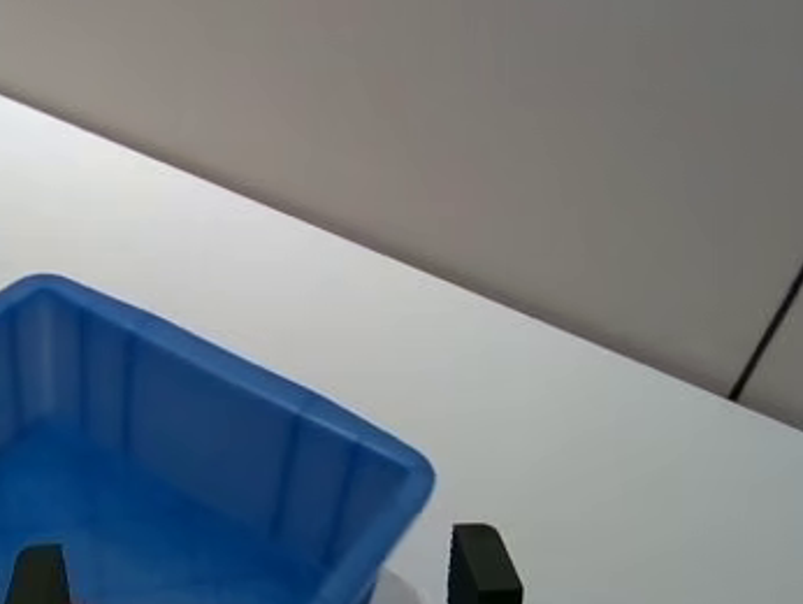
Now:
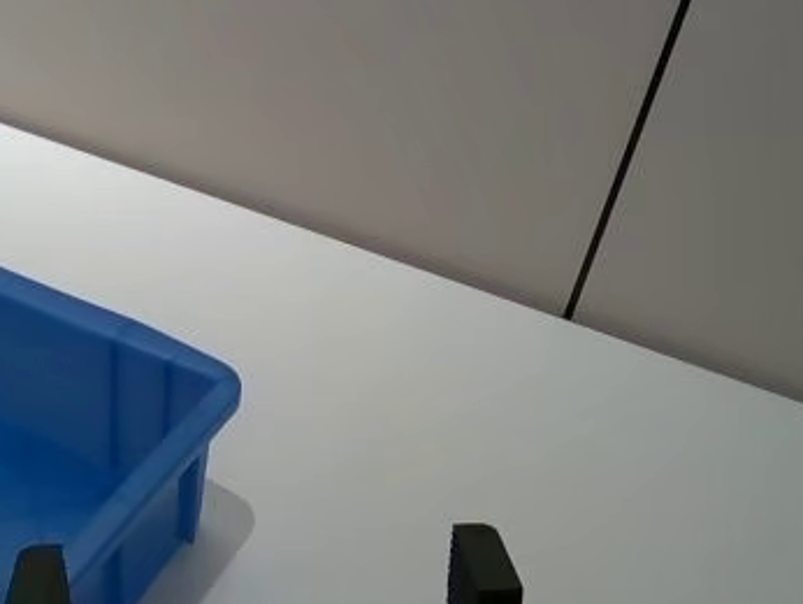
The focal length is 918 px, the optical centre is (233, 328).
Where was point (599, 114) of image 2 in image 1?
[799, 193]
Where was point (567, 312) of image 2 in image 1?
[733, 394]
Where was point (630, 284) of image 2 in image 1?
out of view
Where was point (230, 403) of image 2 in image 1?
[425, 495]
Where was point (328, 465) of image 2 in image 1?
hidden
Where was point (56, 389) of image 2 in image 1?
[222, 454]
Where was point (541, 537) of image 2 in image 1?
out of view
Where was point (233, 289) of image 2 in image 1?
[383, 346]
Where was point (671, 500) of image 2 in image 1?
out of view
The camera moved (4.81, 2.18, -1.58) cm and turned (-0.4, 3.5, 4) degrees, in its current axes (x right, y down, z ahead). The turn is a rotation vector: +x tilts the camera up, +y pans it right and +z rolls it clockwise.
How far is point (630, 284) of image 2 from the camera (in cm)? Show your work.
Same point in image 1: out of view, so can't triangulate
Depth by eye: about 46.9 cm
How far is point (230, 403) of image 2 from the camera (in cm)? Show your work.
Same point in image 1: (425, 495)
Lens distortion: small
Corrected for the turn = (425, 495) rotated by (0.4, -3.5, -4) degrees = (378, 475)
Shift in x = 378 - 230 = 148 px
Pixels from centre = 378 - 233 = 145 px
Depth = (focal length * move right - pixels from centre * move ahead) / shift = (918 * 4.81 - 145 * (-1.58)) / 148 = (4415.58 - (-229.1)) / 148 = 4644.68 / 148 = 31.4 cm
